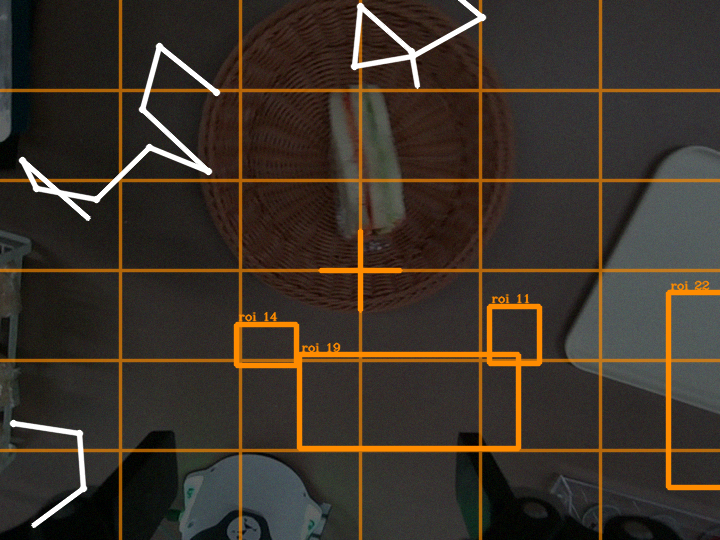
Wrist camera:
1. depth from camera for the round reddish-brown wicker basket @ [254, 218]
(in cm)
50.1 cm.
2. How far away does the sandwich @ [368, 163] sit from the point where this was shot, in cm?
41.7 cm.
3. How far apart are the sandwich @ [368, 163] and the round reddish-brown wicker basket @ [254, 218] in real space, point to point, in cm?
14.9 cm.
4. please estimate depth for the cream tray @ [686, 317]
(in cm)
54.0 cm.
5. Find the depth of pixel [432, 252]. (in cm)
49.7 cm.
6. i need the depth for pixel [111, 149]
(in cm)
50.0 cm.
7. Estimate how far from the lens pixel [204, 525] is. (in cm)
52.5 cm.
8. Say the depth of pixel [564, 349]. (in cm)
55.9 cm.
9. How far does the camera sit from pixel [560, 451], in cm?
60.3 cm.
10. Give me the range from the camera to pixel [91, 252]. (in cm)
53.5 cm.
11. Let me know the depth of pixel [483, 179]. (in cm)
46.5 cm.
